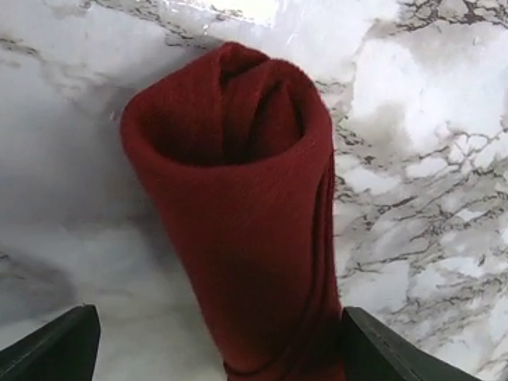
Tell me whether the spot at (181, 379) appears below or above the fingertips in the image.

Below.

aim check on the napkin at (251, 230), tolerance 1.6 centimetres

No.

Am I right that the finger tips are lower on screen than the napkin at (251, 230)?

Yes.

